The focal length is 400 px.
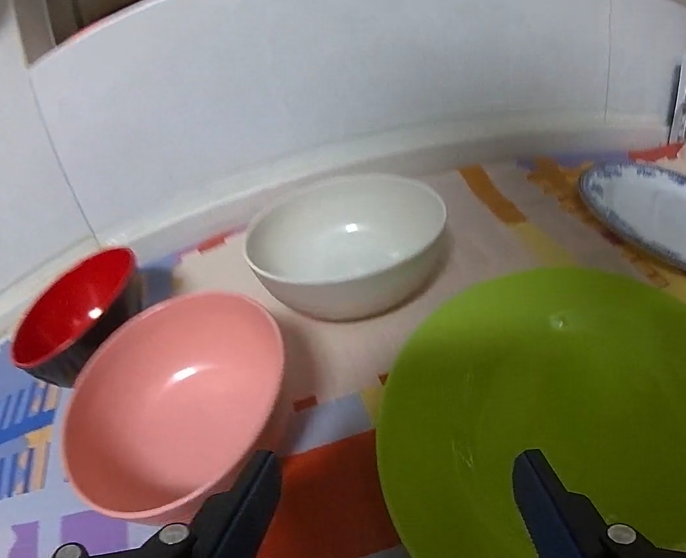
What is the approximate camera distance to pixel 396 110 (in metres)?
0.348

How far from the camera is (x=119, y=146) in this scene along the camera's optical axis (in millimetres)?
299

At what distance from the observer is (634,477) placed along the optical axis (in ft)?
0.415

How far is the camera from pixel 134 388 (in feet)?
0.656

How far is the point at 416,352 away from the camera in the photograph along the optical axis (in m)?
0.192

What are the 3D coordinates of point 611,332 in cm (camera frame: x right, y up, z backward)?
(15.2, -2.5, -18.8)

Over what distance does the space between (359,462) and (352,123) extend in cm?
28.8

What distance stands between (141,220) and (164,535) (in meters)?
0.334

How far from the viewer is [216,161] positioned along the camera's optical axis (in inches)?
13.20

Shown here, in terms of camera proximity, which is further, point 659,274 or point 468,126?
point 468,126

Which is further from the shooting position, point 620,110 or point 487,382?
point 620,110

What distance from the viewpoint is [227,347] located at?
207mm

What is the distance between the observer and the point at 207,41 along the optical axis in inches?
10.72

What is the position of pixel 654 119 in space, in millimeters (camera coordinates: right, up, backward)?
(407, 246, -394)

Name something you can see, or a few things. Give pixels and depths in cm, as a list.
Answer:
- green plate (583,404): 16.3 cm
- pink bowl (174,404): 20.2 cm
- white bowl (346,245): 29.7 cm
- red bowl (71,313): 27.2 cm

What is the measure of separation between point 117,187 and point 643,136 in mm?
600

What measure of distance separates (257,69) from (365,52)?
91mm

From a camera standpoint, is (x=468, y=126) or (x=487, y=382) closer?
(x=487, y=382)
